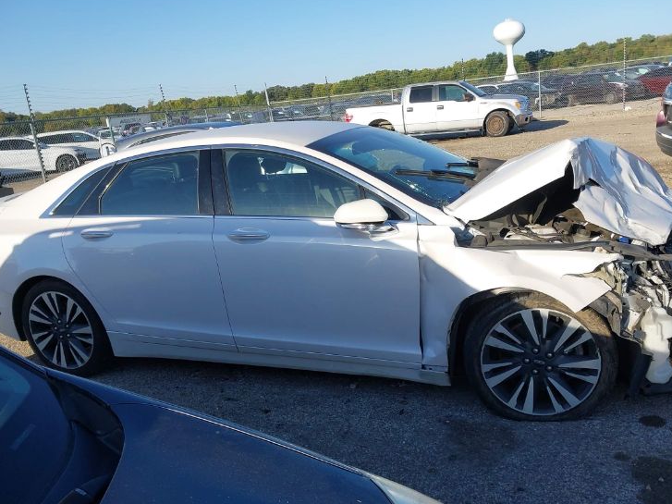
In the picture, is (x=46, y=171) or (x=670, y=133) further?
(x=46, y=171)

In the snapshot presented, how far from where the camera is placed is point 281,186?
12.6 feet

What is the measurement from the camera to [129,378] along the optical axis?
4503 mm

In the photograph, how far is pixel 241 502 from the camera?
1.56 m

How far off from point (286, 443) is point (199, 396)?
2.35m

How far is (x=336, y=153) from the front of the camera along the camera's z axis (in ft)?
12.6

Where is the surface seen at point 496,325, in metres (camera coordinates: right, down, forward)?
(0.86, 0.39, 3.33)

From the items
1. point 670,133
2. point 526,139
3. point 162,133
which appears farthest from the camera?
point 526,139

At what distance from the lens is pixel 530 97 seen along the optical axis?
23687 mm

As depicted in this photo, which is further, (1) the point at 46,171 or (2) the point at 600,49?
(2) the point at 600,49

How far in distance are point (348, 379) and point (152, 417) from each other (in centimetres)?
228

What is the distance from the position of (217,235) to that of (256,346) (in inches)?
28.8

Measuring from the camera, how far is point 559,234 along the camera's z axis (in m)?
3.56

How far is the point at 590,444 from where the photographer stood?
3126 millimetres

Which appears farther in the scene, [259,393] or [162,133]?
[162,133]

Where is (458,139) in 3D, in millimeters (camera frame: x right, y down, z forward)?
(3722, -3438, 19145)

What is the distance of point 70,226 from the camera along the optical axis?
14.2ft

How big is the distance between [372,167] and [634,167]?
1.71 meters

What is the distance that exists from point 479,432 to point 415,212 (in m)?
1.25

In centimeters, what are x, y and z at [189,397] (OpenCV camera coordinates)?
(-98, 97, 413)

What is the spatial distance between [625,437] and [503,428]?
0.60 metres

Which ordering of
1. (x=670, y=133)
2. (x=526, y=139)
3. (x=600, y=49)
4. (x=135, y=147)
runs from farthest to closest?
(x=600, y=49), (x=526, y=139), (x=670, y=133), (x=135, y=147)

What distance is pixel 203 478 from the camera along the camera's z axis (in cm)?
164
